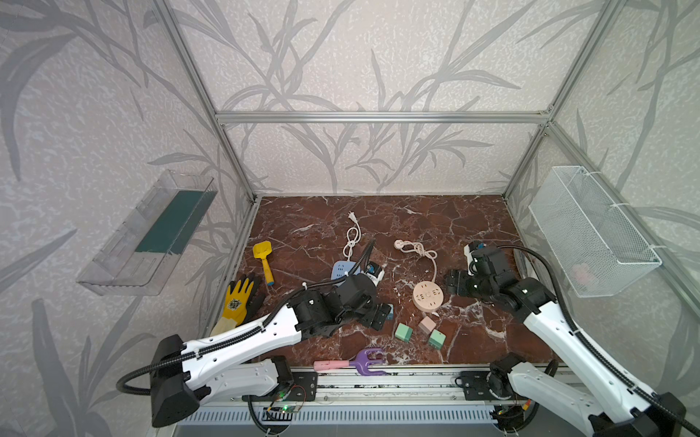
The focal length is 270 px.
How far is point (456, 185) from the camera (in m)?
1.260
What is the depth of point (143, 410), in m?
0.679
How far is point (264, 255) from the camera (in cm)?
101.7
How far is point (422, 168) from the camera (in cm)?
118.2
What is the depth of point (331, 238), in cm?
109.2
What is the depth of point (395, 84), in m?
0.905
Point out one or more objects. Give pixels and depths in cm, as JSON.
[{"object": "yellow toy shovel", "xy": [261, 250], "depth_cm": 102.8}, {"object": "pink item in basket", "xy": [579, 271], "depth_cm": 76.1}, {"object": "purple pink toy rake", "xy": [362, 362], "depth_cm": 78.2}, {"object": "green sponge in bin", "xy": [175, 226], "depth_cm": 65.4}, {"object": "white power cord with plug", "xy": [353, 234], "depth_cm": 109.5}, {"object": "white wire mesh basket", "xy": [587, 257], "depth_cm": 80.0}]
